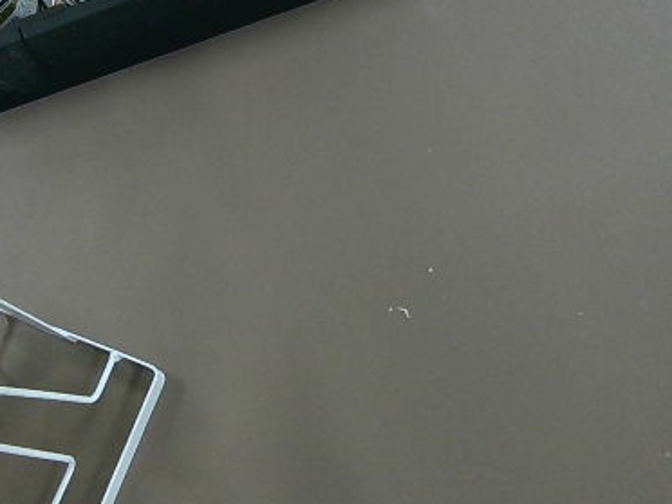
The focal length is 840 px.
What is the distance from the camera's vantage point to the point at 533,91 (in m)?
0.466

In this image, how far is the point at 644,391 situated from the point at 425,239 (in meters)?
0.126

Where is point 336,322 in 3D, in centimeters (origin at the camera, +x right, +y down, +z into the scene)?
(0.0, 3.6, 43.3)

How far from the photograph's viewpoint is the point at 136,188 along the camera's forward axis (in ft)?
1.526

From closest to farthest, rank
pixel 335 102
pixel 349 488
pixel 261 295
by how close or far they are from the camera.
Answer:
pixel 349 488, pixel 261 295, pixel 335 102

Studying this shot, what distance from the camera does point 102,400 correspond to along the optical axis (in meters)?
0.429

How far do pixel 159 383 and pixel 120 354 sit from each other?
1.00 inches

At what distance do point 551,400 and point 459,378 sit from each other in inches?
1.72

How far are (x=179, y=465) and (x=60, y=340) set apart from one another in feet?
0.310

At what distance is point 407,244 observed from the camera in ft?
1.456

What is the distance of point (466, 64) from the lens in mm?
474

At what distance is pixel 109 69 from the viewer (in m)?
0.490

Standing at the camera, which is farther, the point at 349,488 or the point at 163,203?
the point at 163,203

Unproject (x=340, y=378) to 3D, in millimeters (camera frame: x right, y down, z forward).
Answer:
(2, 63, 424)

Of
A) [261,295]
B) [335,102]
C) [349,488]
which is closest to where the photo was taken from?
[349,488]

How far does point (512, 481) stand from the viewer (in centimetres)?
40.4

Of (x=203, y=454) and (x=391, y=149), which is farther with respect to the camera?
(x=391, y=149)

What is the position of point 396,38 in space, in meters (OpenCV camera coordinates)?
(0.034, -0.121, 0.482)

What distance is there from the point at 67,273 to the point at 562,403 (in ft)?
0.869

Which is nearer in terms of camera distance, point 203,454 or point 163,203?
point 203,454

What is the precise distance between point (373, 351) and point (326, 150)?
11.4 centimetres

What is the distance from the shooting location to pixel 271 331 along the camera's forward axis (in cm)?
43.4

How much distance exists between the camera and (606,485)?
40.1 centimetres
